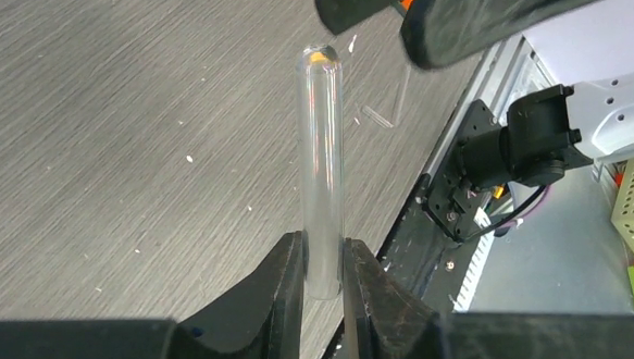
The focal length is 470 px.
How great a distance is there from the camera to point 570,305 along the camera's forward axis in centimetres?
63.9

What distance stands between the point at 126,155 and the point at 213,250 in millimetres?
95

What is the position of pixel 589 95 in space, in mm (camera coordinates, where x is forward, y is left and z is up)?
(422, -250, 77)

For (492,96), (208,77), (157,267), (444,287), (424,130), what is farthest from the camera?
(492,96)

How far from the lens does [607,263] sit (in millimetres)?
734

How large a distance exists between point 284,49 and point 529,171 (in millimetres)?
272

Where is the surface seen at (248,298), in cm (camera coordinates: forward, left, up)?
(9.0, 1.3, -2.3)

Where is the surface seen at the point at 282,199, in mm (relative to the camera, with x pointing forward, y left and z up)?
(408, 30, -17)

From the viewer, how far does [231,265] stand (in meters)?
0.366

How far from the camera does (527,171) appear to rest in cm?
47.2

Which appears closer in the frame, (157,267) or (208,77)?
(157,267)

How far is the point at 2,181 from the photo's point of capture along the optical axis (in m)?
0.292

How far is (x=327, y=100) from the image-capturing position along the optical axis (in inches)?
4.67

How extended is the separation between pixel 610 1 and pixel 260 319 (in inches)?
29.71

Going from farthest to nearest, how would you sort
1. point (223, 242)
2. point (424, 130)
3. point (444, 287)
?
point (424, 130)
point (444, 287)
point (223, 242)

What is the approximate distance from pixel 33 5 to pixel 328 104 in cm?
30.4

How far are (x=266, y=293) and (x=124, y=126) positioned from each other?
28.9 cm

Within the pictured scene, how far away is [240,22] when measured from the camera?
0.427m

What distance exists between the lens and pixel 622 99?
0.399m

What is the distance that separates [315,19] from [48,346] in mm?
483

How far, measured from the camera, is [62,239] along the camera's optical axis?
303 millimetres

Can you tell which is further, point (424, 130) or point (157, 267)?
point (424, 130)

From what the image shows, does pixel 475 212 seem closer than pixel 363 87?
No
